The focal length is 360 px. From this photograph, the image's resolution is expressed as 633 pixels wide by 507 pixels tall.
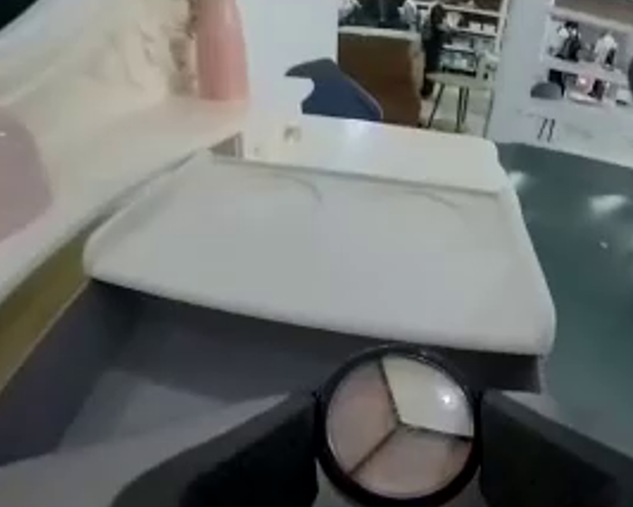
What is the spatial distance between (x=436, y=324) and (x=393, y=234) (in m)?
0.072

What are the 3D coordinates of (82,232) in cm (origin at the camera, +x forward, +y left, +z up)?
(20.4, 14.0, 1.1)

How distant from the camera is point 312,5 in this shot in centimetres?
74.2

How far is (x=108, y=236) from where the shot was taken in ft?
0.665

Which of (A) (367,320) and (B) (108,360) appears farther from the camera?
(B) (108,360)

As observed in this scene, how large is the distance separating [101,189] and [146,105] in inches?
7.24

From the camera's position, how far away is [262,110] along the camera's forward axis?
0.372 metres

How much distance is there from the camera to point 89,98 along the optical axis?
0.297m

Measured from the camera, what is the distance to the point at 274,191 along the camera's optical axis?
249mm

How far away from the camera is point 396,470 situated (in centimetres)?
8.5

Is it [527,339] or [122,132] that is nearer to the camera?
[527,339]

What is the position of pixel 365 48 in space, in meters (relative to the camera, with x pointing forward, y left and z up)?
(2.363, -0.311, 1.492)

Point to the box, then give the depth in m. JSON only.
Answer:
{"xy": [160, 370], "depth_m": 0.211}

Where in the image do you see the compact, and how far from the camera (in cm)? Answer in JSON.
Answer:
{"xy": [396, 429], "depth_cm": 9.0}

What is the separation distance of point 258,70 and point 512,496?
0.671 meters

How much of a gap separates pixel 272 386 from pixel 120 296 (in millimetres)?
105

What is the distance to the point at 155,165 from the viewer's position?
256mm

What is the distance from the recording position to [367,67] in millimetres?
2432

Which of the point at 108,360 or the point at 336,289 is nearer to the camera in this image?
the point at 336,289
